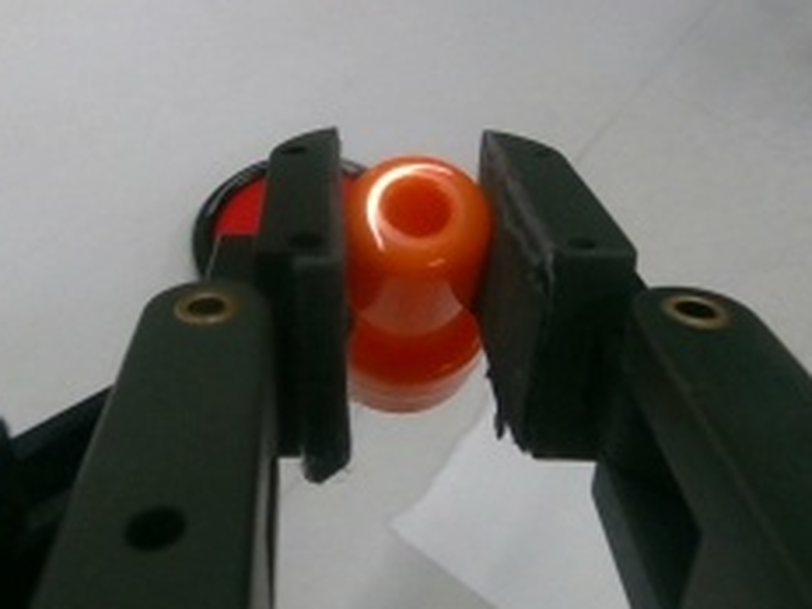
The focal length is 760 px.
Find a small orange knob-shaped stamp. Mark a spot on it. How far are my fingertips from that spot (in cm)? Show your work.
Where the fingertips would meet: pixel (390, 236), depth ≈ 10.8 cm
Small orange knob-shaped stamp: pixel (414, 204), depth ≈ 10.3 cm
Ahead = object depth - fingertip depth = 10.3 - 10.8 = -0.5 cm
Right of the fingertips ≈ 0.3 cm
Down from the fingertips ≈ -0.4 cm
Distance = √(ahead² + right² + down²) = √((-0.5)² + 0.3² + (-0.4)²) = 0.7 cm
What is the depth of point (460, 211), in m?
0.10
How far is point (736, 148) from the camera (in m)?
0.28
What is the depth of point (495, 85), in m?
0.30
